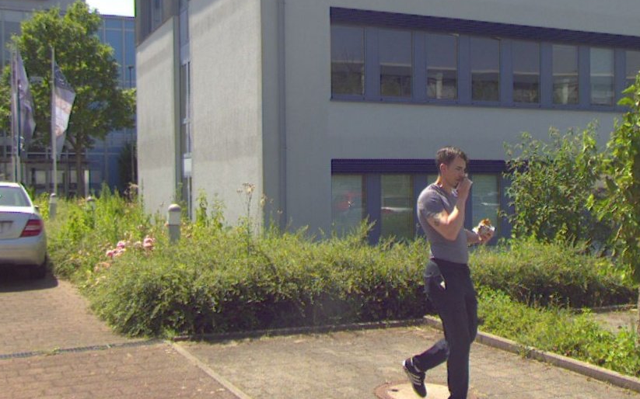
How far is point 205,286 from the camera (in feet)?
24.0

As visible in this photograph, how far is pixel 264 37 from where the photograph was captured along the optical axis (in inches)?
634

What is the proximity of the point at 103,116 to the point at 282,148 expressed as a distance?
25443 millimetres

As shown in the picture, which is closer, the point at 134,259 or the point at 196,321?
the point at 196,321

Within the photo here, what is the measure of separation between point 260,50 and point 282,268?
8998mm

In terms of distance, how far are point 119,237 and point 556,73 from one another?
1292 cm

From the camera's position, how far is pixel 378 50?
17.4m

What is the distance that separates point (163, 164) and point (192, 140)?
3664 mm

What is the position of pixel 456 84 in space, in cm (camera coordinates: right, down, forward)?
(321, -262, 1827)

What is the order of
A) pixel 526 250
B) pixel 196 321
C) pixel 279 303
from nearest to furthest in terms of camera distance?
pixel 196 321 → pixel 279 303 → pixel 526 250

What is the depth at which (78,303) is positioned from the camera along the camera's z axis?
29.4ft

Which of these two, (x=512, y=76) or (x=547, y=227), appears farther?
(x=512, y=76)

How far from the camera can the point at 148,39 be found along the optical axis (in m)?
26.0

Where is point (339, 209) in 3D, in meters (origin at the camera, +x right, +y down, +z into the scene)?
(0.43, 0.22, 17.19)

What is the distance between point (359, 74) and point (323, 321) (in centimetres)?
1016

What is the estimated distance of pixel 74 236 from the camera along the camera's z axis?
1121 centimetres

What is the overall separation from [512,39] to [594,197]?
1338 centimetres

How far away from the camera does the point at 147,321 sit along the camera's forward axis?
7.35m

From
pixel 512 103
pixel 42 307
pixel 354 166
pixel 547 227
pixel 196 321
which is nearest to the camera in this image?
pixel 196 321

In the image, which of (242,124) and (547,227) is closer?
(547,227)

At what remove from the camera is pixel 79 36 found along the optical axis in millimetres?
39259

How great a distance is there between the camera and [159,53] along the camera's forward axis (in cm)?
2459

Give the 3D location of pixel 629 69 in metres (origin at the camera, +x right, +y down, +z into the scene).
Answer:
(9.33, -3.78, 23.38)
